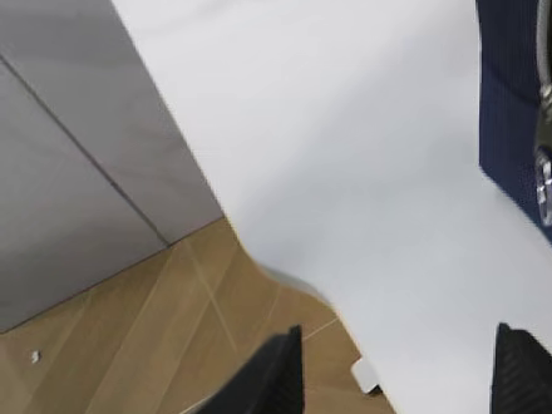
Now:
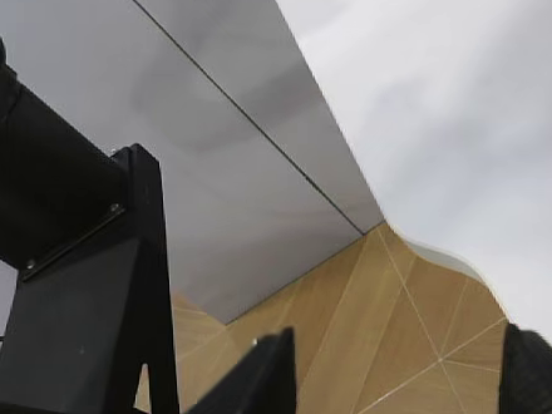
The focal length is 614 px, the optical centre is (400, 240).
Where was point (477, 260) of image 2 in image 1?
[325, 286]
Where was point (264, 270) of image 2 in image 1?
[51, 276]
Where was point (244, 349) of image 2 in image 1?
[21, 362]
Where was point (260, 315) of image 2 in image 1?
[42, 325]
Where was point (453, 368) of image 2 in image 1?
hidden
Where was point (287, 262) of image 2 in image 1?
[80, 269]
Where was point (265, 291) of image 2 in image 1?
[50, 299]
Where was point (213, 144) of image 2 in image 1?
[4, 136]
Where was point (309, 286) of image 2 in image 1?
[104, 296]
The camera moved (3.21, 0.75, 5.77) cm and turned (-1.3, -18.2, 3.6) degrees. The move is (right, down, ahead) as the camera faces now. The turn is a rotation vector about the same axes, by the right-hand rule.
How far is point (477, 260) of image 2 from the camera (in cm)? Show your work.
Match in image 1: (325, 286)
Lens distortion: small
Without the rotation = (325, 286) rotated by (1.3, 18.2, -3.6) degrees = (524, 271)
Parallax in x = 524 - 477 = 47 px
Pixels from centre = 524 - 400 = 124 px
Depth = (focal length * move right - pixels from centre * move ahead) / parallax = (614 * 3.21 - 124 * 5.77) / 47 = (1970.94 - 715.48) / 47 = 1255.46 / 47 = 26.7 cm
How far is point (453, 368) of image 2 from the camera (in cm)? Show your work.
Match in image 1: hidden, so can't triangulate
Depth by eye: about 119.8 cm
